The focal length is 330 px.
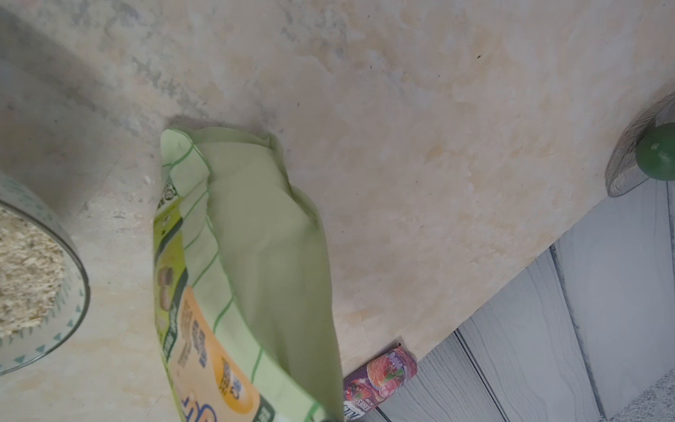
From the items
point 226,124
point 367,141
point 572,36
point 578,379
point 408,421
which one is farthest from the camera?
point 408,421

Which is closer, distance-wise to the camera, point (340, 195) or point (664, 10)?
point (340, 195)

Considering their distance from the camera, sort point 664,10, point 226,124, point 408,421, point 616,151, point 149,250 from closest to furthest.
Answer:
point 226,124 < point 149,250 < point 664,10 < point 616,151 < point 408,421

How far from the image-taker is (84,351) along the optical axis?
0.251 m

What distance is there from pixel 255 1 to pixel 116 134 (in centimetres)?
10.1

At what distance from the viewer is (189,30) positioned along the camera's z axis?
175 mm

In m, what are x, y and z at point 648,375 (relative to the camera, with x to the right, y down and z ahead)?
(0.447, 0.222, 0.463)

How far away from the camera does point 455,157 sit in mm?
315

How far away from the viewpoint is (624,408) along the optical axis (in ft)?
1.530

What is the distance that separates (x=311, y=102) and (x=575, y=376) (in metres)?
0.569

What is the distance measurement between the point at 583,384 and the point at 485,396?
14.6cm

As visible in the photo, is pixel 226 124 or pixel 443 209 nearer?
pixel 226 124

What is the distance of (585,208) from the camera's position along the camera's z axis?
1.675 feet

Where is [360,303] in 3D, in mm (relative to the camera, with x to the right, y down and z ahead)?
(27, 105, 387)

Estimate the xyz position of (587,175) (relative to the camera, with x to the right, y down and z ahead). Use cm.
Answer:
(33.2, -4.2, 45.1)

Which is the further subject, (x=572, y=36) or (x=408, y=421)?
(x=408, y=421)

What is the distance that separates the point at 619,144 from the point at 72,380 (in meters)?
0.637

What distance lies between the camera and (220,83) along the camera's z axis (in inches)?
7.63

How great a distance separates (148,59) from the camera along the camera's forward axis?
17.3 centimetres

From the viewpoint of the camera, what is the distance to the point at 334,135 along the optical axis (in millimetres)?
246

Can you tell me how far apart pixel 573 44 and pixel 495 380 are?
48.5cm

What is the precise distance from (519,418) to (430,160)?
0.478 metres

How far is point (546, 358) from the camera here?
52.7 cm
